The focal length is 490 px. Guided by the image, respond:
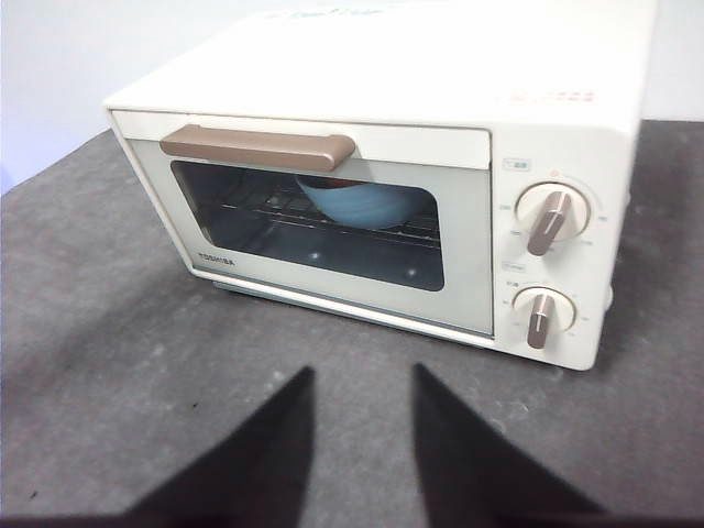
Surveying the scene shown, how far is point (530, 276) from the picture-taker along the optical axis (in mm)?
297

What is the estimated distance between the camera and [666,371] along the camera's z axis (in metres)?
0.352

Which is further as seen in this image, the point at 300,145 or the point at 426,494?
the point at 300,145

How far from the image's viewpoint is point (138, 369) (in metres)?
0.438

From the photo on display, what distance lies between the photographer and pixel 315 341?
1.403 feet

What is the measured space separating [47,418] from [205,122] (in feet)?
0.920

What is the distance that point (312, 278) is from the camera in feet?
1.331

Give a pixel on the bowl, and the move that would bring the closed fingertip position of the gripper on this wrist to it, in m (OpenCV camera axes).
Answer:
(358, 204), offset (-0.003, -0.070, 0.218)

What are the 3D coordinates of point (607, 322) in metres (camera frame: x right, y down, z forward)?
(0.195, 0.048, 0.393)

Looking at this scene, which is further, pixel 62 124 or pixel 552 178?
pixel 62 124

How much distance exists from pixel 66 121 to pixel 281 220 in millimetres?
687

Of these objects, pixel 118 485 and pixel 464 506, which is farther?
pixel 118 485

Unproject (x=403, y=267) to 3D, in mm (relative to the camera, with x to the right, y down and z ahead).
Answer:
(33, 4, 383)

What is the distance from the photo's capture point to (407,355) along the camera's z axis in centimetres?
40.0

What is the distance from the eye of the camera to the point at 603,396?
345mm

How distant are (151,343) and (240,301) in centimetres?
8.7

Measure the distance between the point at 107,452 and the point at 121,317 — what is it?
15.6cm

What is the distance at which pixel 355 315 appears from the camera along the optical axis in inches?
16.01
